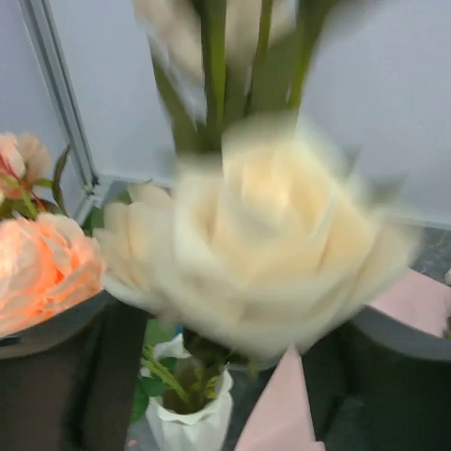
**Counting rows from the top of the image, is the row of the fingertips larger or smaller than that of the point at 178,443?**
smaller

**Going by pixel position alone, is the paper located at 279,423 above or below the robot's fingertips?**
below

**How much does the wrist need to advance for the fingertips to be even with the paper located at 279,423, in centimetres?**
2.2 cm

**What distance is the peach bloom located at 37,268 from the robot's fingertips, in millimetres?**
88 mm

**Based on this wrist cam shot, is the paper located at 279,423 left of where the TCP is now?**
no

